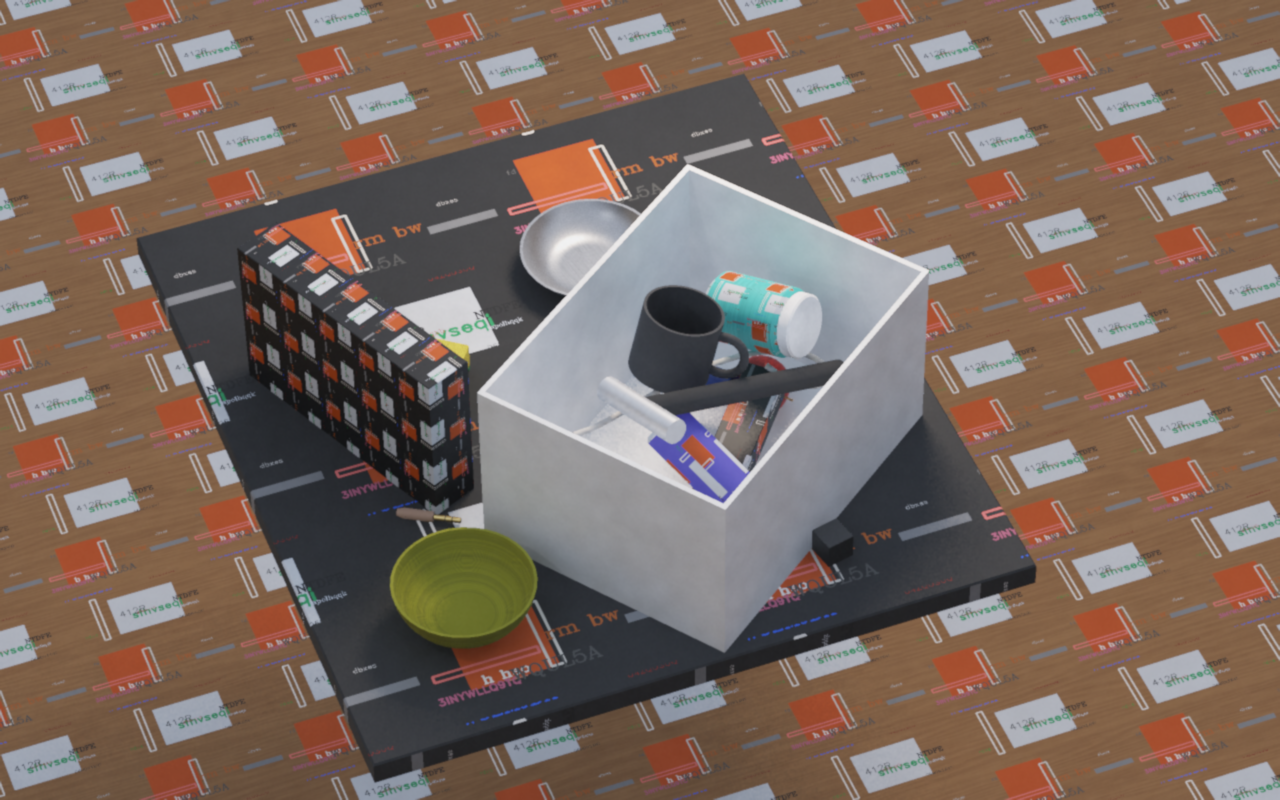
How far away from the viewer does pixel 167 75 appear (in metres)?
6.864

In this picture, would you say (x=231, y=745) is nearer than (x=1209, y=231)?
Yes

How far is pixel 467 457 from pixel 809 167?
173.3 centimetres

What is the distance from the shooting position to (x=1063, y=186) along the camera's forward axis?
263.36 inches

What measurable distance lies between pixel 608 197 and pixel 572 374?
394mm

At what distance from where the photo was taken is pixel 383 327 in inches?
197.65

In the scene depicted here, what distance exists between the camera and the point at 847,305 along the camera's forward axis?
5.140m

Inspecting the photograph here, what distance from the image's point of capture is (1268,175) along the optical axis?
6.701m

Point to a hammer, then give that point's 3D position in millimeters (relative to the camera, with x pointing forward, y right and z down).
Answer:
(708,396), at (4963, 71, -4)

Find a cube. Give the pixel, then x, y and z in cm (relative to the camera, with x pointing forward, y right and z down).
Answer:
(832, 542), at (502.8, 20.1, 14.9)

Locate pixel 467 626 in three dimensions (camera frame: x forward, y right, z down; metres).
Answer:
(4.989, -0.179, 0.235)

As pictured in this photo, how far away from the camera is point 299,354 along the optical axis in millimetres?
5131

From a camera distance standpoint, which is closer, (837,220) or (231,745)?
(231,745)

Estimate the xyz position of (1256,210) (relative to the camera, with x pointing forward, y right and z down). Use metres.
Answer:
(6.653, 0.853, -0.262)

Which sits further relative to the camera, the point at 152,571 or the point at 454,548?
the point at 152,571

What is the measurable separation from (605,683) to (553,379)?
0.339 m

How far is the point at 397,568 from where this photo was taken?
498.0 centimetres

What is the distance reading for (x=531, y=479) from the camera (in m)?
4.964

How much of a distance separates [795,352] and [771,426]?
97 mm
